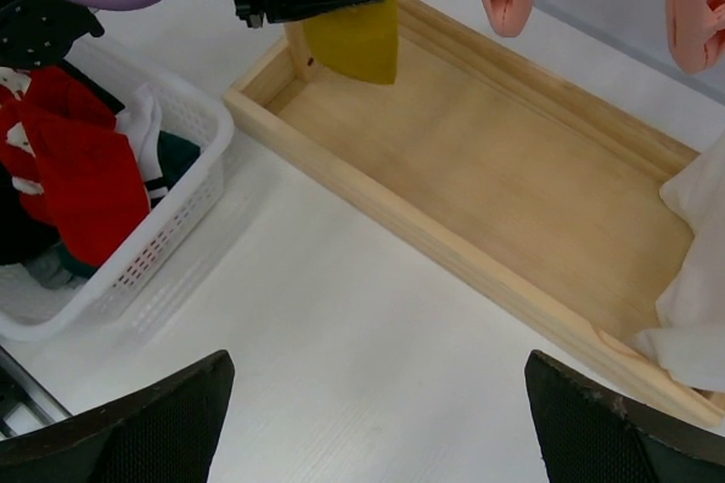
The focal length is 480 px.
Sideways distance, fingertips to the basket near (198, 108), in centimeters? left by 17.4 cm
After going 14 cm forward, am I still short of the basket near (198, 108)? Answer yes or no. yes
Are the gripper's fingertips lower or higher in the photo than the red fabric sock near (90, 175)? lower
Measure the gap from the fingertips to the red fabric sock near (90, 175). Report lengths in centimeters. 38.0 cm
